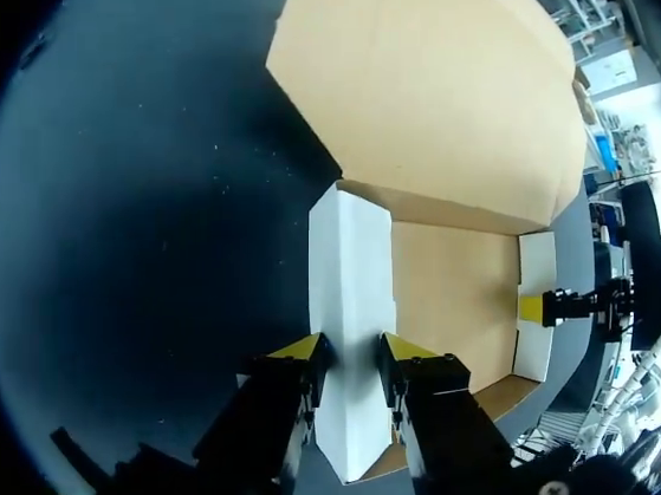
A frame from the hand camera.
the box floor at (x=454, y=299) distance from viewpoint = 157 millimetres
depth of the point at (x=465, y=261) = 163 millimetres
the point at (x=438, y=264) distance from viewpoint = 154 millimetres
